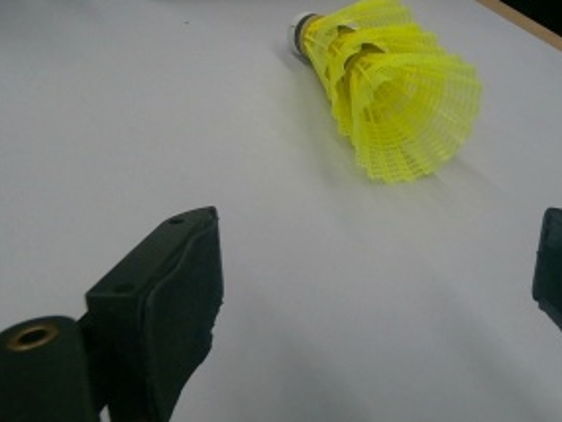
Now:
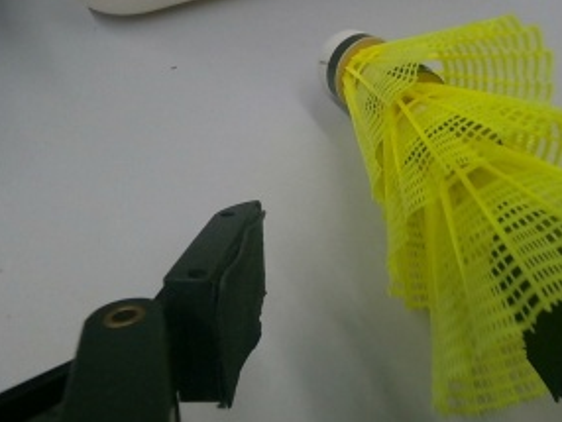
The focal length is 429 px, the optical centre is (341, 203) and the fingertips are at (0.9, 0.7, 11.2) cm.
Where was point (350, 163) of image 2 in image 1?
[308, 95]
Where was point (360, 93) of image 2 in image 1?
[314, 47]
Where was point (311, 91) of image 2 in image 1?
[282, 46]
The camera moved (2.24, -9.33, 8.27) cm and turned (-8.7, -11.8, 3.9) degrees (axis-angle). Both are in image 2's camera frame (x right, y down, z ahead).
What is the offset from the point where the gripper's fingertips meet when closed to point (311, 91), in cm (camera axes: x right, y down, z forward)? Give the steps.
In image 1: (282, 46)
Lens distortion: small
With the camera's turn undone = (282, 46) rotated by (8.7, 11.8, -3.9) degrees = (356, -29)
Disparity in y = -29 - 91 = -120 px
Pixels from centre = -29 - 203 = -232 px
Depth = (focal length * move down - pixels from centre * move ahead) / disparity = (429 * (-9.33) - (-232) * 8.27) / (-120) = (-4002.57 - (-1918.64)) / (-120) = -2083.93 / (-120) = 17.4 cm
Right of the camera = (x - centre x) * depth / focal length = (311 - 341) * 17.4 / 429 = -1.2 cm
Down from the camera = (y - centre y) * depth / focal length = (91 - 203) * 17.4 / 429 = -4.5 cm
Offset = (right, down, depth) - fingertips = (-1.2, -4.5, 17.4) - (0.9, 0.7, 11.2) = (-2.1, -5.2, 6.2) cm
Is that point where the fingertips would close? no
